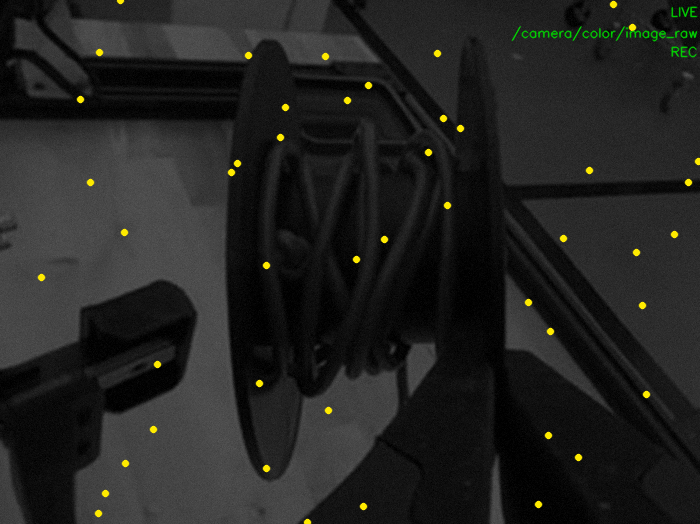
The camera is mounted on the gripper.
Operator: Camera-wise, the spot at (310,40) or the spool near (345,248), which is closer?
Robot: spool near (345,248)
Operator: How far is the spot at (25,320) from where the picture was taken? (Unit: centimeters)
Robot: 49.8
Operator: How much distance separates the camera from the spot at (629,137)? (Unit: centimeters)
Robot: 271.1
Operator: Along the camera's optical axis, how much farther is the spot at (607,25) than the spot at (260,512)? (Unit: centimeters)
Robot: 296.0
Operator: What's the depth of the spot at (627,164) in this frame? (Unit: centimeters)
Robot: 255.9
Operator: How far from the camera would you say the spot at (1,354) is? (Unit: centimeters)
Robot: 47.5
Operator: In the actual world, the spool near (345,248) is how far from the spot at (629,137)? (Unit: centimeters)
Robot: 279.8
